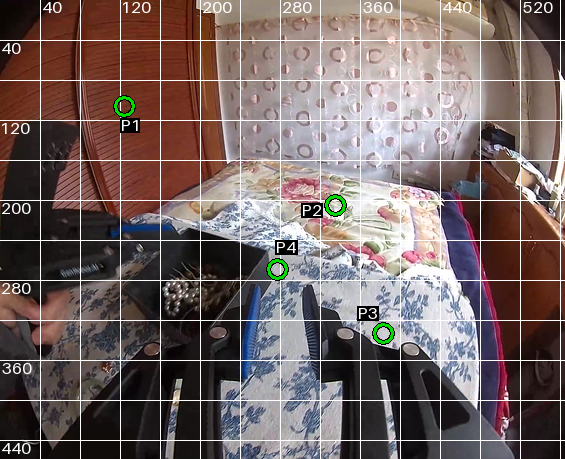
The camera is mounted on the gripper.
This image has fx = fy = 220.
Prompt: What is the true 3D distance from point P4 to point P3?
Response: 161 millimeters

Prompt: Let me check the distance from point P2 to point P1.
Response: 1121 millimeters

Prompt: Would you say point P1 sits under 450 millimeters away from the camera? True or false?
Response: False

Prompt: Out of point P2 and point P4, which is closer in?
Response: Point P4

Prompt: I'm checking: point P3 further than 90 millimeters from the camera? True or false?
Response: True

